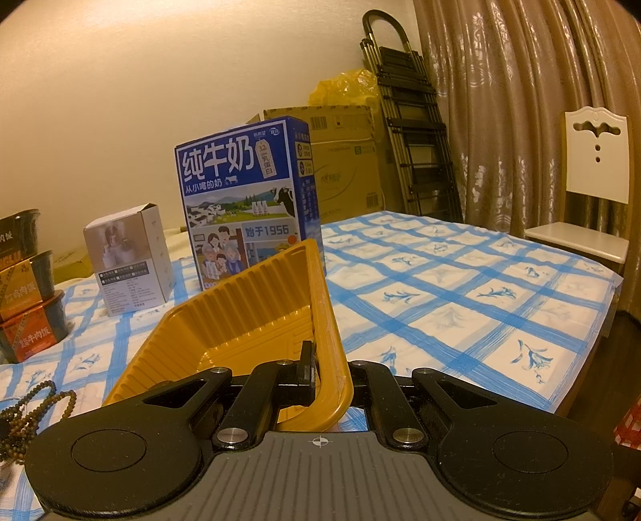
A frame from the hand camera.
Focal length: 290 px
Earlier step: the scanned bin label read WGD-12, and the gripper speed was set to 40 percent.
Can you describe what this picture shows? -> A black gripper is in front of a table with a checked cloth, holding a yellow plastic basket, boxes, tubs and a string of beads, with a chair, curtains and a folded ladder behind it.
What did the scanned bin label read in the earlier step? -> The scanned bin label read WGD-12.
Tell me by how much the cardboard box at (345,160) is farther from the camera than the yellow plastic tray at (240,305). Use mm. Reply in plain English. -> Relative to the yellow plastic tray at (240,305), the cardboard box at (345,160) is further back by 608 millimeters.
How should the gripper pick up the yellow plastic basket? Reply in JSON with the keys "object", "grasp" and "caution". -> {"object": "yellow plastic basket", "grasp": "pinch the rim with one jaw inside and one outside", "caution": "lift slowly and avoid knocking the boxes behind it"}
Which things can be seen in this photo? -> There is a yellow basket, a blue milk box, a smaller white and grey box, stacked tubs, beads, a checked tablecloth, cardboard boxes, a ladder, a chair and curtains.
